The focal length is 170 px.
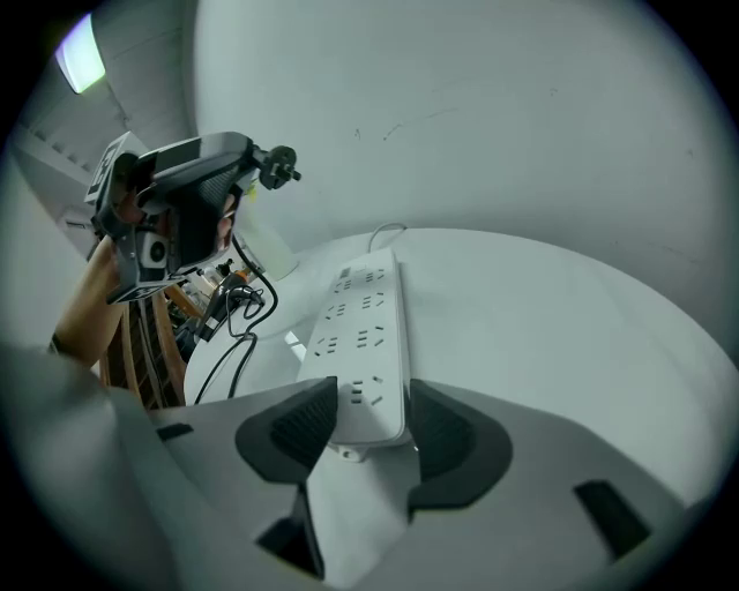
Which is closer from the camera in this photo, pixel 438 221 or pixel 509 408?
pixel 509 408

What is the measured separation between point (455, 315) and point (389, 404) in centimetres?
11.2

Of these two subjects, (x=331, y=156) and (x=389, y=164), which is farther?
(x=331, y=156)

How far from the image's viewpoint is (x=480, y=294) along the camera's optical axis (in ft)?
0.571

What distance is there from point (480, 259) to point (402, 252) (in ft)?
0.433

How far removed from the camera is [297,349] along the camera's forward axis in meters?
0.230

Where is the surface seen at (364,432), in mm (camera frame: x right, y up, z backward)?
(-4, -90, -96)

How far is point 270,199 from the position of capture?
2.224 feet

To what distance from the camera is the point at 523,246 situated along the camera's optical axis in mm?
194

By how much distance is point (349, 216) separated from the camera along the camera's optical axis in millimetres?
490

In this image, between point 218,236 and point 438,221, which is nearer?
point 218,236

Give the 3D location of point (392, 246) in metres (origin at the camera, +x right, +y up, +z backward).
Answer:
(0.042, 0.095, -0.334)

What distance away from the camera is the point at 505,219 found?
0.733ft

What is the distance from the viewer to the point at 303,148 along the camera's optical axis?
0.403m

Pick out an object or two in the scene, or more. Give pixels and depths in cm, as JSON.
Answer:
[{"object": "plug", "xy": [277, 169], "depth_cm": 10.2}]

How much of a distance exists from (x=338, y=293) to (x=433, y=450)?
0.528 ft

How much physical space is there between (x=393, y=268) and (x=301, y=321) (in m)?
0.178

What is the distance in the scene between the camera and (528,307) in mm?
138
